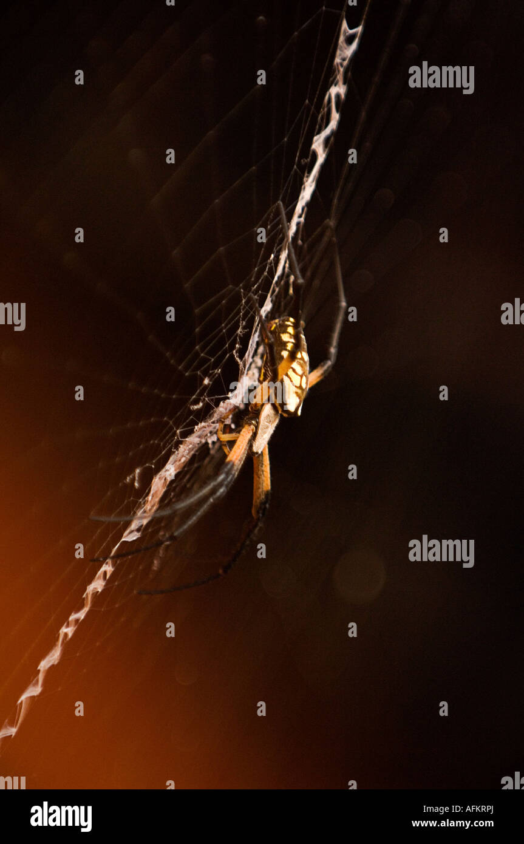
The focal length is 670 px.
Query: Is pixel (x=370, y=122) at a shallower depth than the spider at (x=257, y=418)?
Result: No
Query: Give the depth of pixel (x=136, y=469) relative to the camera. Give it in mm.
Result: ~113 mm
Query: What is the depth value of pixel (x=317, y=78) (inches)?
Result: ~4.4 in
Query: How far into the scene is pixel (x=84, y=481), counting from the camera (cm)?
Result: ~11.2 cm
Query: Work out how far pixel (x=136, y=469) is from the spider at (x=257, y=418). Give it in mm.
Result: ~25 mm
